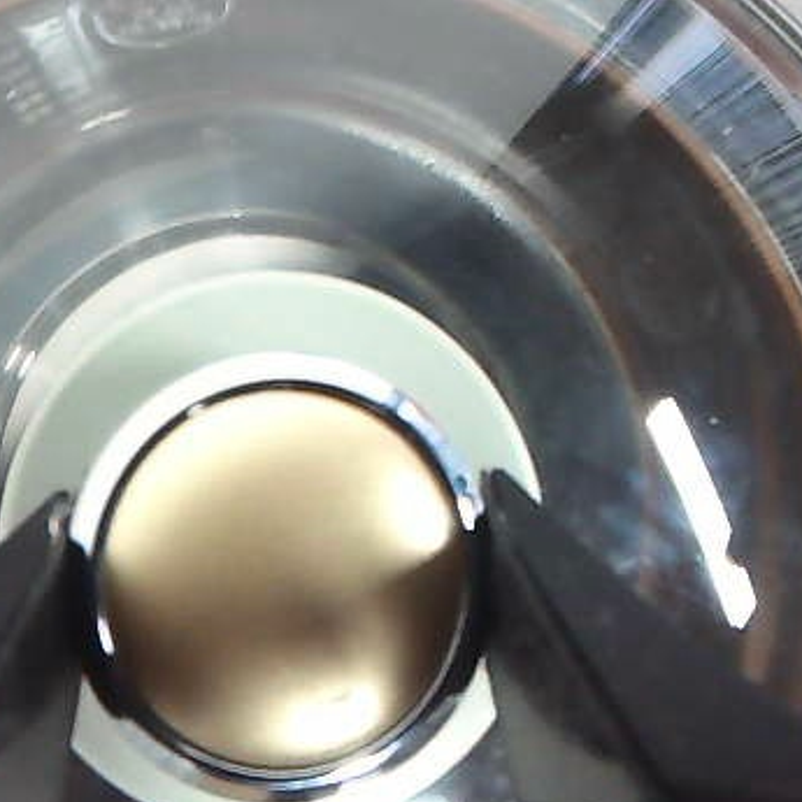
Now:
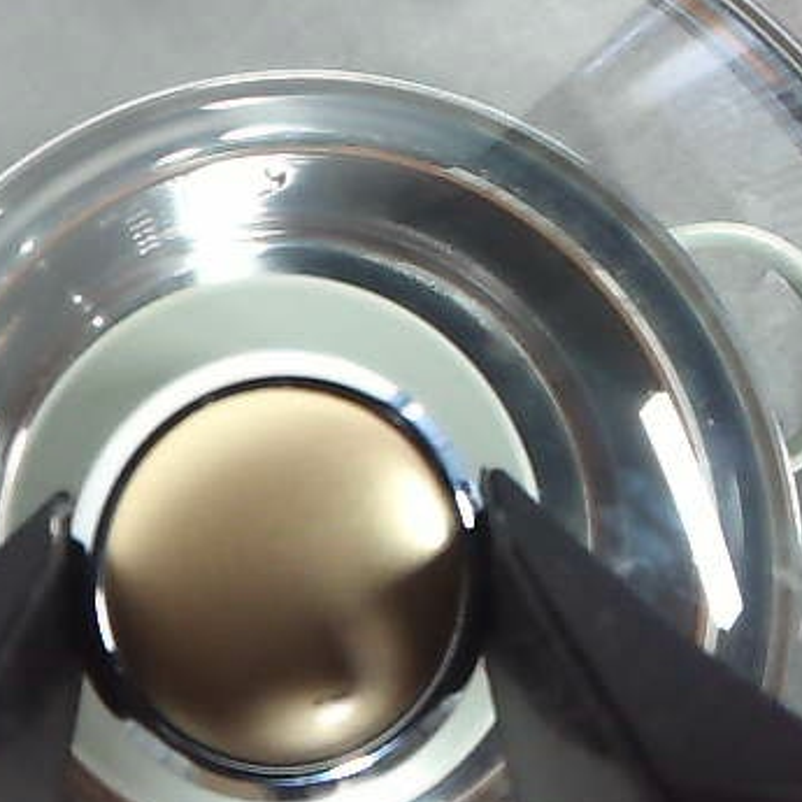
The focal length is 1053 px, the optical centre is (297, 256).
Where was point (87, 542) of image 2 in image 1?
moved
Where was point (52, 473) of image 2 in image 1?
moved
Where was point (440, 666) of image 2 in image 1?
moved
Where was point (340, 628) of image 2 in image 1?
moved
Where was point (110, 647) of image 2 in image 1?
moved
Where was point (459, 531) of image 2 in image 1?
moved
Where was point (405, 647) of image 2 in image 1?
moved
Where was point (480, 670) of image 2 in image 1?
moved
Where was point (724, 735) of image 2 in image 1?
on the gripper
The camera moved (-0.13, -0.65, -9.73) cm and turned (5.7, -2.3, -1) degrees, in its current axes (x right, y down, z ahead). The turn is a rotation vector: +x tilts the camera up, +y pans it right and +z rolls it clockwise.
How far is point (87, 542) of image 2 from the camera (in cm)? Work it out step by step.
Match in image 1: it moved, so can't triangulate
Depth by eye ~ 11.2 cm
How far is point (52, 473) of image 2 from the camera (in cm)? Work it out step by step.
Match in image 1: it moved, so can't triangulate
Depth by eye ~ 13.5 cm
